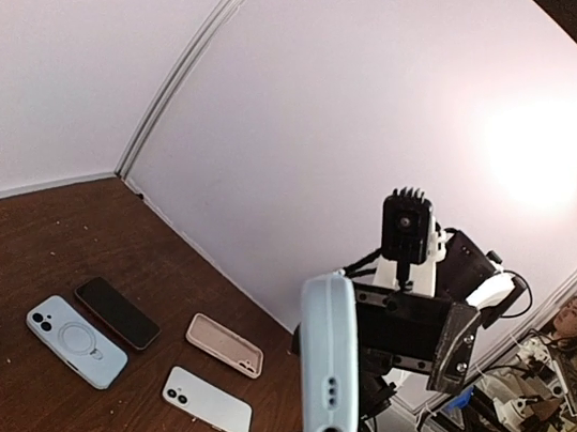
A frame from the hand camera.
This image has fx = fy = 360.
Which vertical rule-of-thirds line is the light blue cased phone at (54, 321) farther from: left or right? right
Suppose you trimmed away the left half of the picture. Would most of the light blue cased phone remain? no
